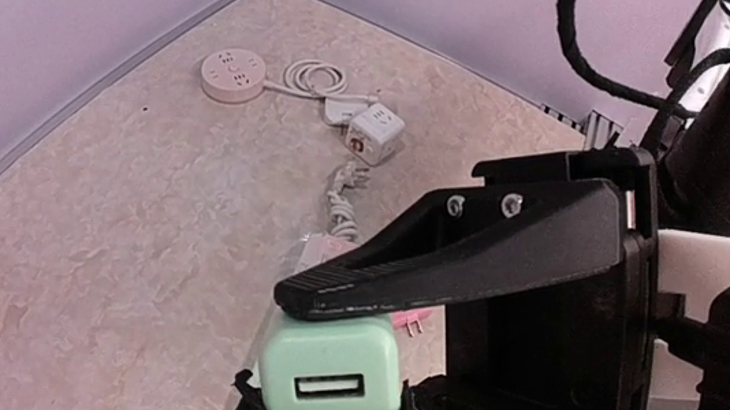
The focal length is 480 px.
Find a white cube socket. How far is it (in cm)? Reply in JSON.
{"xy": [373, 133], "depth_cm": 64.6}
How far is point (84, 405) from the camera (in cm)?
42.5
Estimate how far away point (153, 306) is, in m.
0.509
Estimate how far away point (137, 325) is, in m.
0.493
